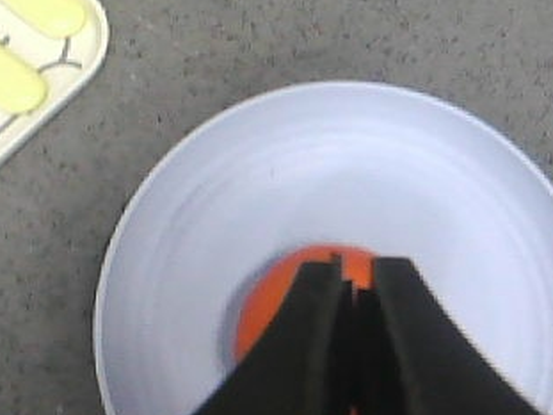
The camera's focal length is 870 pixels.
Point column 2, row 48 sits 0.388 meters from the camera.
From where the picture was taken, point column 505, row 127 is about 0.406 meters away.
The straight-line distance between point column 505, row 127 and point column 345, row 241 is 0.097 meters.
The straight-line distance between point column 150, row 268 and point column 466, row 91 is 0.169 meters.
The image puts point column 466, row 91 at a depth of 0.410 meters.
